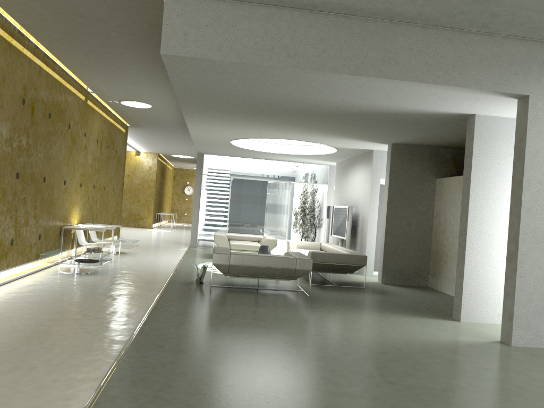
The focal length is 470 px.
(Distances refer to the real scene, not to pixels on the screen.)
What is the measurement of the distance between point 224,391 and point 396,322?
314cm

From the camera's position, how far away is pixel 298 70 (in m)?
4.81

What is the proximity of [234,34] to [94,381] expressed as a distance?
337 cm

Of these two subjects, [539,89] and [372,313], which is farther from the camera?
[372,313]

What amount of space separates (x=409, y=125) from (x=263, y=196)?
7.03 m

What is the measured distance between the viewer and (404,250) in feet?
29.7

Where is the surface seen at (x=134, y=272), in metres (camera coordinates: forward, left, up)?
(8.10, 2.37, -1.17)

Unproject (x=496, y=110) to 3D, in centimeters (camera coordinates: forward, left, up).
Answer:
(583, -278, 116)

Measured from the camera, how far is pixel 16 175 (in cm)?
639

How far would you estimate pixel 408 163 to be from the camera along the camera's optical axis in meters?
9.08

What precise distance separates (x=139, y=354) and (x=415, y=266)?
651cm

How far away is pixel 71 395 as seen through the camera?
9.73 ft

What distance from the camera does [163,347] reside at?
4.07 metres

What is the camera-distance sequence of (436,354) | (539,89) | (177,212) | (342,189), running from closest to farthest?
(436,354) → (539,89) → (342,189) → (177,212)

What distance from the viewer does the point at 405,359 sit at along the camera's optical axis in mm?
4277

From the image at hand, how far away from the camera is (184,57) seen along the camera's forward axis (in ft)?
15.4

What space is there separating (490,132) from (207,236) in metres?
9.02

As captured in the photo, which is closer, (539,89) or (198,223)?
(539,89)

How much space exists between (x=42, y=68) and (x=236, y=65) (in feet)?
12.2

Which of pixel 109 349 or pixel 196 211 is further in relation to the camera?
pixel 196 211

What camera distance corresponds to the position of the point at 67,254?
295 inches

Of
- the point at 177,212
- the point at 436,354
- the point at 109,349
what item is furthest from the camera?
the point at 177,212

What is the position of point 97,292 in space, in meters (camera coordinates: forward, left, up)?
(6.14, 2.28, -1.16)
